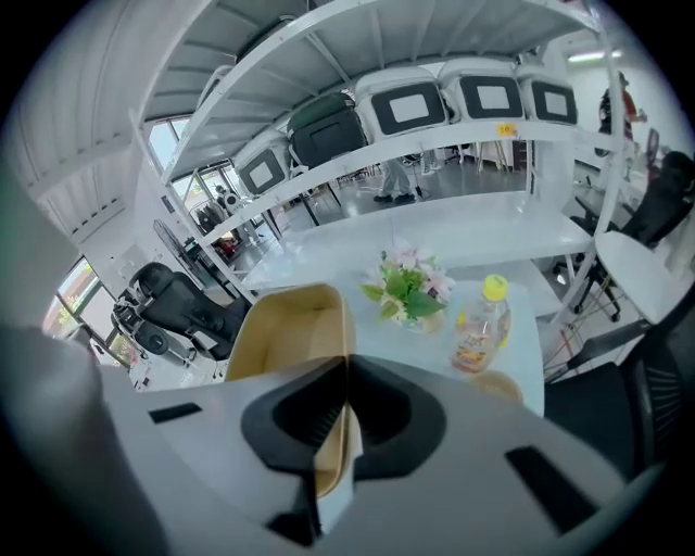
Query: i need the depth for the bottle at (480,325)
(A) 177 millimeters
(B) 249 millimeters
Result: A
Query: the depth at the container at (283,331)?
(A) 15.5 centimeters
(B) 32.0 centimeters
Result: A
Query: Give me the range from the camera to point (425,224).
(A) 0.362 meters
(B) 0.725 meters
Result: B
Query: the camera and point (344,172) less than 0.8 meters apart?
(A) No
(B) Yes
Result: B
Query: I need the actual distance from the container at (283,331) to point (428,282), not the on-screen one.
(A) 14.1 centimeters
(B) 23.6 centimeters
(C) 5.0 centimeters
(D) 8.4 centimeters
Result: B
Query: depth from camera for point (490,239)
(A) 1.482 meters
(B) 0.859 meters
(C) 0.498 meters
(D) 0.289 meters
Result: C
